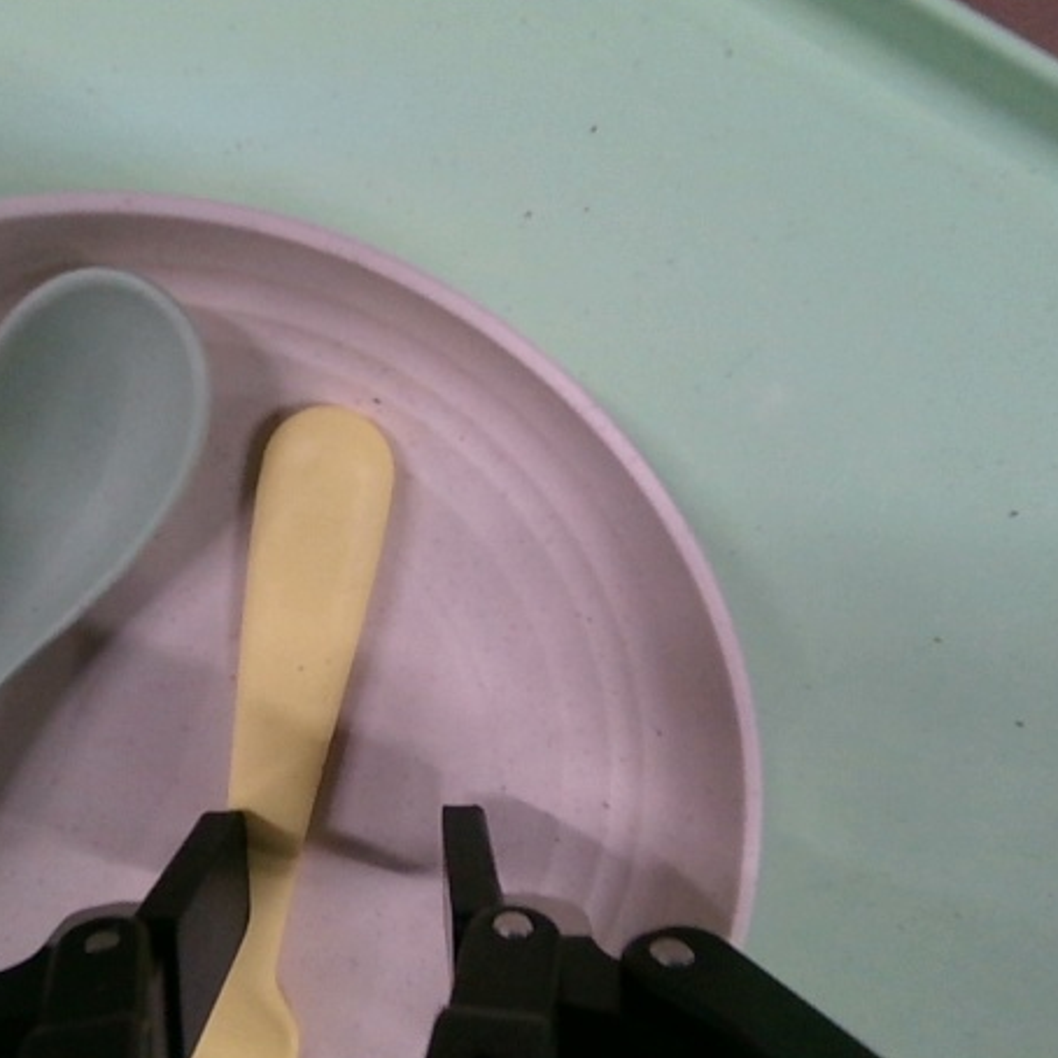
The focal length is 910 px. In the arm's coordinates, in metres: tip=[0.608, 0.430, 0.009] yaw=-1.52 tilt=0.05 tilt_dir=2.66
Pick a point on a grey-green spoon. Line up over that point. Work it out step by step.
Grey-green spoon: pixel (47, 527)
Spot straight below the gripper: (343, 848)
Gap right in the image: about -0.047 m
Gap up in the image: about 0.062 m
Image right, in the arm's axes = (cos(yaw), sin(yaw)) = (cos(-1.52), sin(-1.52)) = (0.051, -0.999)
Image up, in the arm's axes = (-sin(yaw), cos(yaw)) = (0.999, 0.051)
Move = gap right * image right + gap up * image up = -0.047 * (0.051, -0.999) + 0.062 * (0.999, 0.051) = (0.060, 0.050) m
New position = tip + move = (0.608, 0.430) + (0.060, 0.050) = (0.668, 0.480) m
Length of the move = sqrt(0.060^2 + 0.050^2) = 0.078 m
Already lined up (within 0.02 m)? 0.078 >= 0.02, so no
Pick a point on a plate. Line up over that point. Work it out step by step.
Plate: pixel (583, 667)
Spot straight below the gripper: (343, 848)
Gap right in the image: about 0.044 m
Gap up in the image: about 0.034 m
Image right, in the arm's axes = (cos(yaw), sin(yaw)) = (cos(-1.52), sin(-1.52)) = (0.051, -0.999)
Image up, in the arm's axes = (-sin(yaw), cos(yaw)) = (0.999, 0.051)
Move = gap right * image right + gap up * image up = 0.044 * (0.051, -0.999) + 0.034 * (0.999, 0.051) = (0.036, -0.042) m
New position = tip + move = (0.608, 0.430) + (0.036, -0.042) = (0.644, 0.388) m
Length of the move = sqrt(0.036^2 + (-0.042)^2) = 0.055 m
Already lined up (within 0.02 m)? 0.055 >= 0.02, so no
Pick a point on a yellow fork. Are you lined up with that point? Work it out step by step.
Yellow fork: pixel (313, 569)
Spot straight below the gripper: (343, 848)
Gap right in the image: about -0.003 m
Gap up in the image: about 0.054 m
Image right, in the arm's axes = (cos(yaw), sin(yaw)) = (cos(-1.52), sin(-1.52)) = (0.051, -0.999)
Image up, in the arm's axes = (-sin(yaw), cos(yaw)) = (0.999, 0.051)
Move = gap right * image right + gap up * image up = -0.003 * (0.051, -0.999) + 0.054 * (0.999, 0.051) = (0.054, 0.006) m
New position = tip + move = (0.608, 0.430) + (0.054, 0.006) = (0.662, 0.436) m
Length of the move = sqrt(0.054^2 + 0.006^2) = 0.054 m
Lined up (within 0.02 m)? 0.054 >= 0.02, so no
